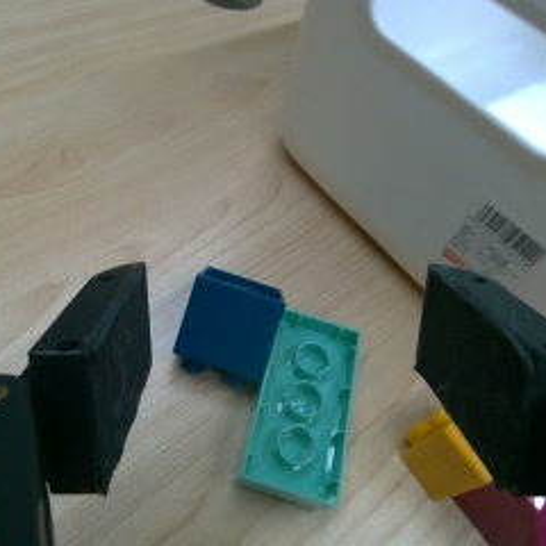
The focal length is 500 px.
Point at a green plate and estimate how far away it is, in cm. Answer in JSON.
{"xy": [299, 406], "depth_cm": 17.1}
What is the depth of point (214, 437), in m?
0.168
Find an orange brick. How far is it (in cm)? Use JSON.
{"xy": [440, 453], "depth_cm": 15.7}
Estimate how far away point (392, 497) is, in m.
0.167
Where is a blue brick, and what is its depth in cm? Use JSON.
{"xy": [228, 326], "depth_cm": 16.6}
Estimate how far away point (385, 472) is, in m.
0.172
